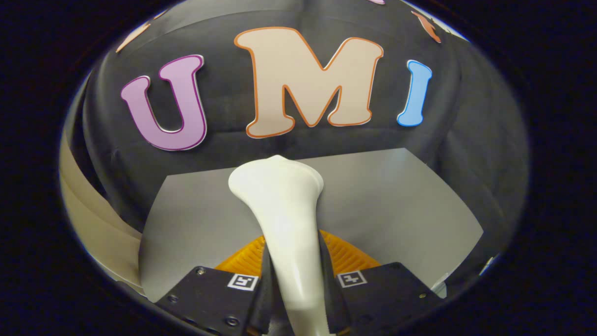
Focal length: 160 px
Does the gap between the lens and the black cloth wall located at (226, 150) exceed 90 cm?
No.
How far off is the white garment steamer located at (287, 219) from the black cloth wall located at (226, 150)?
About 35.0 cm.
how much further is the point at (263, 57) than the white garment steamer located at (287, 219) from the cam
About 11.7 cm.
